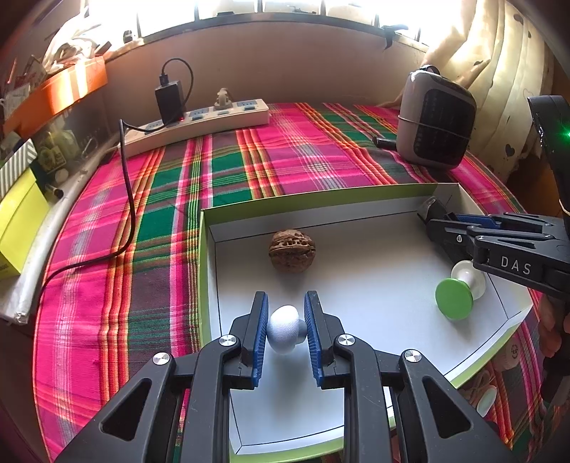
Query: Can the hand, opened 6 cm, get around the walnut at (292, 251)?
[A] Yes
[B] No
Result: [A] Yes
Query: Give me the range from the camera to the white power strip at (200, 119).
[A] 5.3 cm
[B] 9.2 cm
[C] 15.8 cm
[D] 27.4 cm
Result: [D] 27.4 cm
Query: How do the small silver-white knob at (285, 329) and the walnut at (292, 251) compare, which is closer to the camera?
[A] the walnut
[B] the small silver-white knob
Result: [B] the small silver-white knob
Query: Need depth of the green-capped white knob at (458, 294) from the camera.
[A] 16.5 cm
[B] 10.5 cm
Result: [B] 10.5 cm
